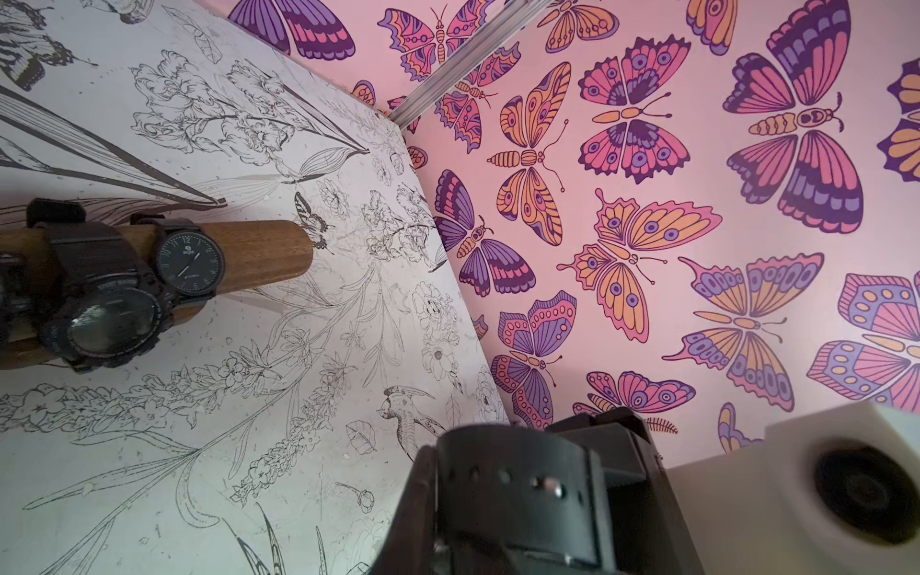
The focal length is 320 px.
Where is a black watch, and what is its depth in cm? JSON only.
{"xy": [107, 314], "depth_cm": 16.5}
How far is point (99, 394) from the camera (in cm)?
21.8
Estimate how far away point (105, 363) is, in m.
0.17
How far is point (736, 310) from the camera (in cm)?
51.3
